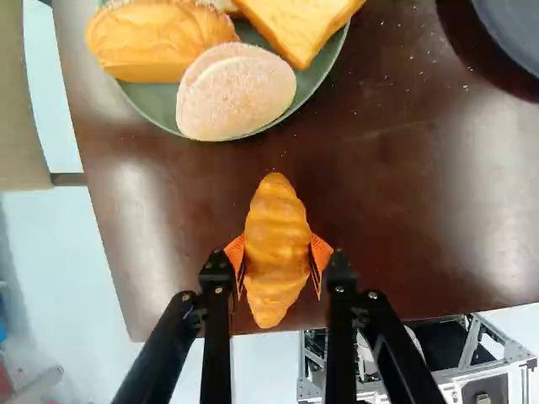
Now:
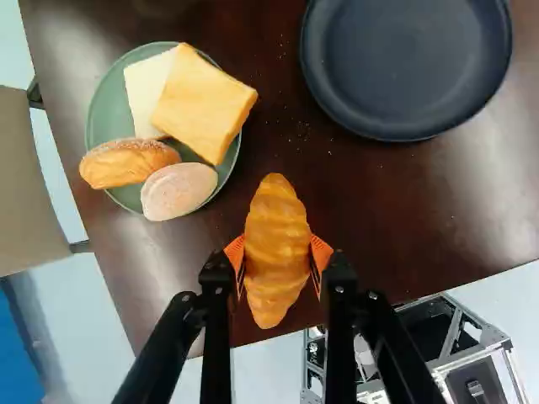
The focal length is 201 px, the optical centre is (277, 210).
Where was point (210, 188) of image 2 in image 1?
[285, 103]
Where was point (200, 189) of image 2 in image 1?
[274, 97]
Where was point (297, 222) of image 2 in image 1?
moved
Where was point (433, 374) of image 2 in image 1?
[450, 384]
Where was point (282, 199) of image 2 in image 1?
moved
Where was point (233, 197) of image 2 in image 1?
[307, 129]
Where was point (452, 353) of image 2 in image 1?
[471, 364]
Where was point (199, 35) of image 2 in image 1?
out of view
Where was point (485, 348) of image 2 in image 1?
[509, 364]
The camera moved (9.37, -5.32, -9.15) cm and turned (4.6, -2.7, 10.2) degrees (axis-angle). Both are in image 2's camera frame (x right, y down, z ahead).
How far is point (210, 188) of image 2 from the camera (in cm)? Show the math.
In image 1: (285, 103)
Lens distortion: small
Corrected for the turn = (285, 103) rotated by (-4.6, 2.7, -10.2) degrees = (277, 122)
Disparity in x = 277 − 210 = 67 px
Pixels from centre = 277 − 277 = 0 px
Depth = (focal length × move right − pixels from centre × move ahead) ÷ disparity = (201 × 9.37 − 0 × (-9.15)) ÷ 67 = (1883.37 − 0) ÷ 67 = 1883.37 ÷ 67 = 28.1 cm
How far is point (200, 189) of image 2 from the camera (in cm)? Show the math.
In image 1: (274, 97)
Lens distortion: small
Corrected for the turn = (274, 97) rotated by (-4.6, 2.7, -10.2) degrees = (266, 119)
Disparity in y = 119 − 189 = -70 px
Pixels from centre = 119 − 210 = -91 px
Depth = (focal length × move down − pixels from centre × move ahead) ÷ disparity = (201 × (-5.32) − (-91) × (-9.15)) ÷ (-70) = (-1069.32 − 832.65) ÷ (-70) = -1901.97 ÷ (-70) = 27.2 cm
